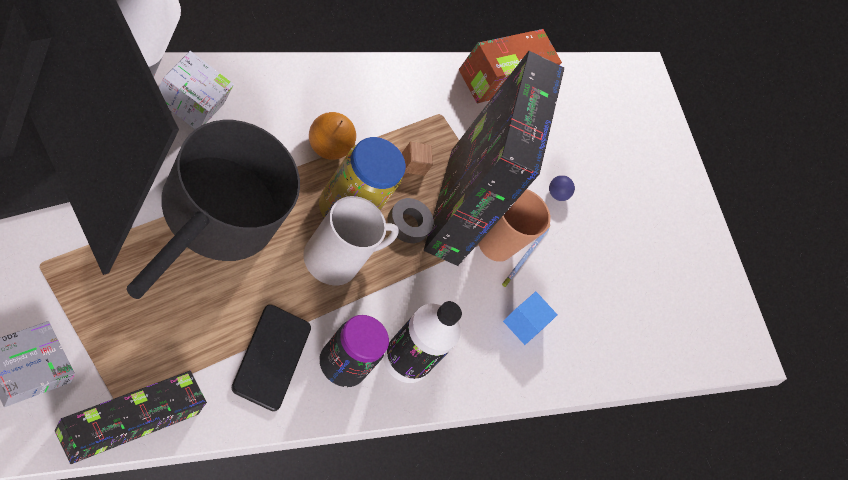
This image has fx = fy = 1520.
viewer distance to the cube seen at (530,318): 2.16m
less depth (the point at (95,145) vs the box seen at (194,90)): The point at (95,145)
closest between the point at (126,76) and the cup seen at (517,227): The point at (126,76)
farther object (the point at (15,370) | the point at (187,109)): The point at (187,109)
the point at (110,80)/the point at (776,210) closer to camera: The point at (110,80)
